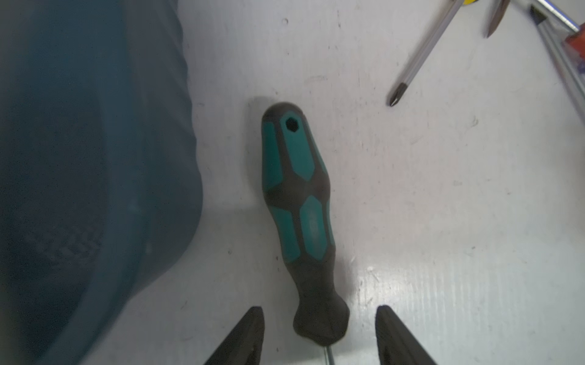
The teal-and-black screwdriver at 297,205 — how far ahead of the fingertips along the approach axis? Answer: 10 millimetres
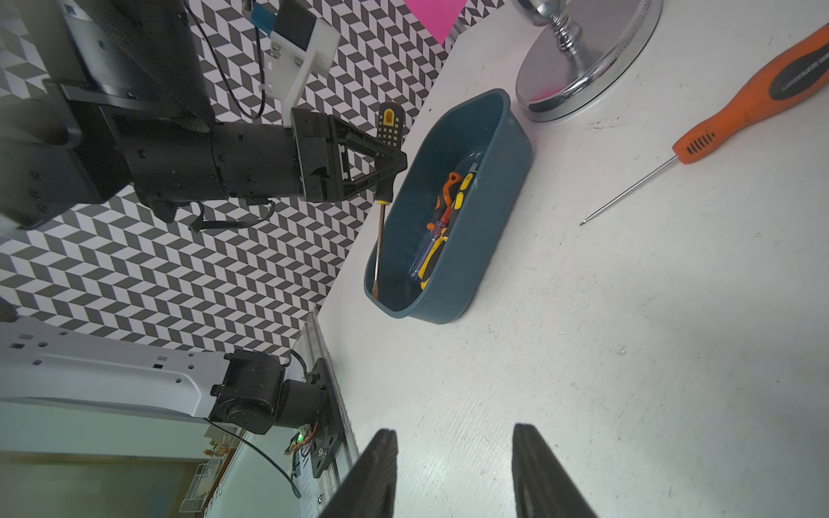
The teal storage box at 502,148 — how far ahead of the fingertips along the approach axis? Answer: 220 millimetres
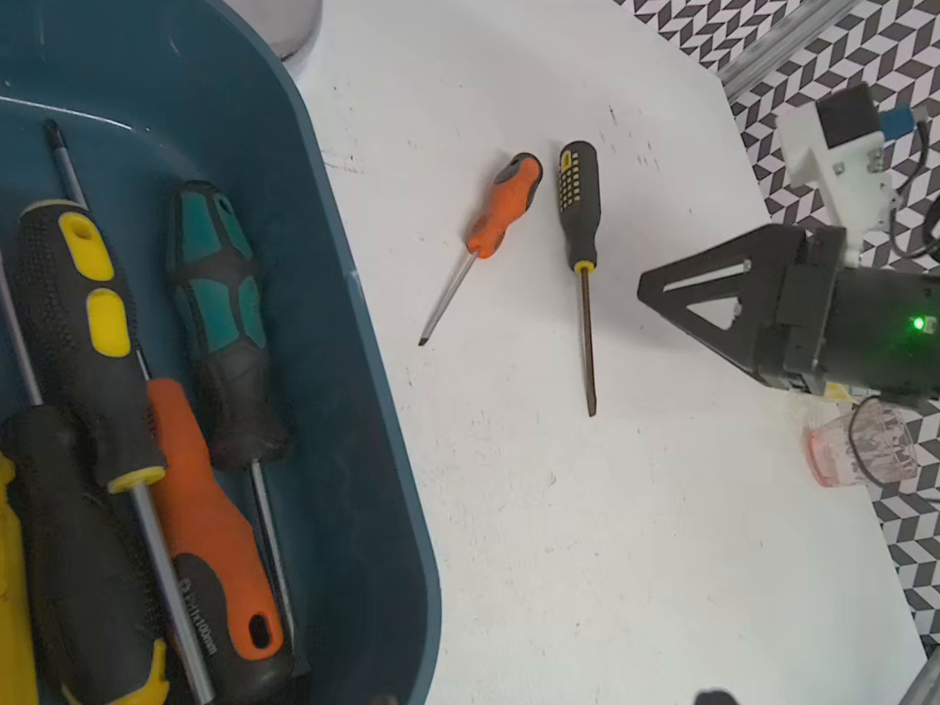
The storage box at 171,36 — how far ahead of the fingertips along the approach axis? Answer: 169 millimetres
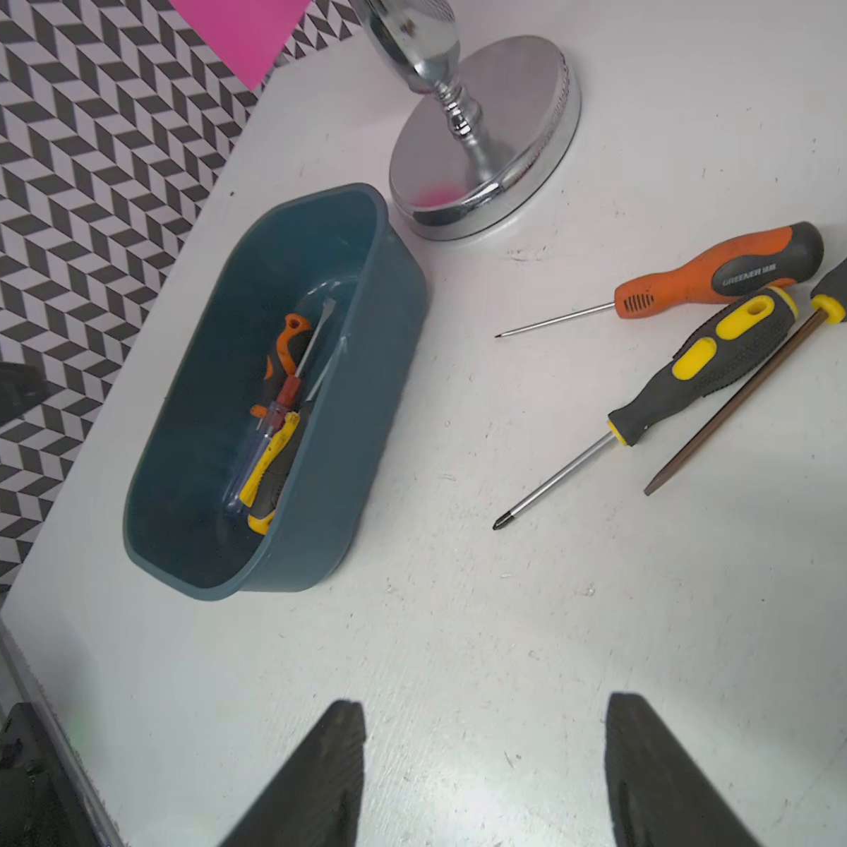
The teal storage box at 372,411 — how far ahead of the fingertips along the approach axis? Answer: 189 millimetres
